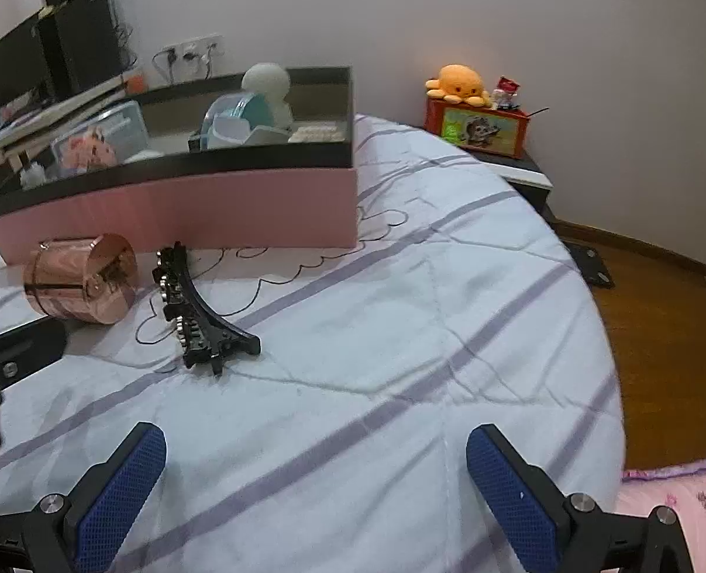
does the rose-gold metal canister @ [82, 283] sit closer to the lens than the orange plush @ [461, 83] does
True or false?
true
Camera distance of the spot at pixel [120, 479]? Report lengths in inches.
2.7 inches
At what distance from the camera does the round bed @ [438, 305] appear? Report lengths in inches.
6.3 inches
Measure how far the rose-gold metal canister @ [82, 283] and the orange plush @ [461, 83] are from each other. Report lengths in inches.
44.6 inches
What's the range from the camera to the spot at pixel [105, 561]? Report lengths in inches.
2.0 inches
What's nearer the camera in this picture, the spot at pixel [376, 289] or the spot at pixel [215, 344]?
the spot at pixel [215, 344]
